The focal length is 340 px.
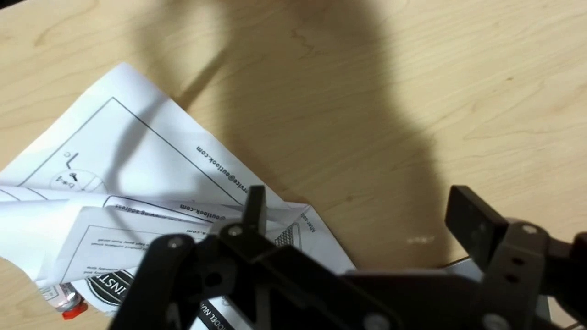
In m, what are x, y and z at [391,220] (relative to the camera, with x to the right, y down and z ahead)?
(0.094, 0.054, 0.329)

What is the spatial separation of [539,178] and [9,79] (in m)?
0.466

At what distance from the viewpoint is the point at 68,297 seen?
0.984 ft

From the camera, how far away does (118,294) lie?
305 mm

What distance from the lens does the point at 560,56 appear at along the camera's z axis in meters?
0.298

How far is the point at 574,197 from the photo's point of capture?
0.344 metres

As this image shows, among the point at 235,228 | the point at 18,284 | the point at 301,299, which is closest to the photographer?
the point at 301,299

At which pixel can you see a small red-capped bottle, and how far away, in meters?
[69, 302], 0.300 meters

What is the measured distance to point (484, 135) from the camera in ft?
1.025

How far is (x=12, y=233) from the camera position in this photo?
0.837ft

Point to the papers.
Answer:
(151,156)

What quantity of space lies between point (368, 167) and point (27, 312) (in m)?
0.345

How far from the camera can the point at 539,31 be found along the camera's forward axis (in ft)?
0.948

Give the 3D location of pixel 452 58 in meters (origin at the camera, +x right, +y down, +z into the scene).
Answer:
(0.134, -0.092, 0.287)

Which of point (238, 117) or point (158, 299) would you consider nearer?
point (158, 299)

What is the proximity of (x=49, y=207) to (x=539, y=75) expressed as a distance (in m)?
0.422

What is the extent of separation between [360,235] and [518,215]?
0.164m

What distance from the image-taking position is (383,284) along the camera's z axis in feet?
0.303

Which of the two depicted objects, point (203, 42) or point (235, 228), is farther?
point (203, 42)
